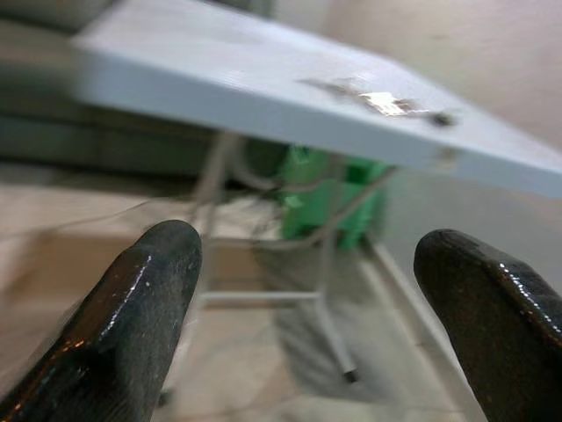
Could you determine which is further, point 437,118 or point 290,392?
point 290,392

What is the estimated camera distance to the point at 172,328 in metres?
0.082

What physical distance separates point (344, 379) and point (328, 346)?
100 mm

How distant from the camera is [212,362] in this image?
90.6 cm

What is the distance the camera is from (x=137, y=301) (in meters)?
0.063

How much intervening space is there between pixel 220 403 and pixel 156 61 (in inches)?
31.28

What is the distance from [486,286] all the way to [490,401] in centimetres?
2.3

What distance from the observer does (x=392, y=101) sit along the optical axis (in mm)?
482

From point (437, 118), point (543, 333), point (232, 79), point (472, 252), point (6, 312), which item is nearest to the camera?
point (543, 333)

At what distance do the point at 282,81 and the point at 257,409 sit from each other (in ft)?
2.531

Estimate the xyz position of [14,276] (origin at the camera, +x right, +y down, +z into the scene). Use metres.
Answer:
(-0.711, 0.172, 0.931)

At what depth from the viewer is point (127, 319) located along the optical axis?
6.0 cm

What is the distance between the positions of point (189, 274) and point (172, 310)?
1.2 cm

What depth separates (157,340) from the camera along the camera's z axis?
0.238 ft

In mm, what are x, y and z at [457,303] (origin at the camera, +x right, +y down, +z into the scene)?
(39, 22, 83)

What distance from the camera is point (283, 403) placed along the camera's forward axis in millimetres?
880

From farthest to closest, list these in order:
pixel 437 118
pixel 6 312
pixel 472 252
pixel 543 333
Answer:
pixel 6 312
pixel 437 118
pixel 472 252
pixel 543 333

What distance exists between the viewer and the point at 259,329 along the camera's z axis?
1.019 meters

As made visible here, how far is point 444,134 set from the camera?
1.386 feet

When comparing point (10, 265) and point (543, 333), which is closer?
point (543, 333)

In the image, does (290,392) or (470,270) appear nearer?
(470,270)

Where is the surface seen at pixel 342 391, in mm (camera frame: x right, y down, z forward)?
(145, 476, 942)
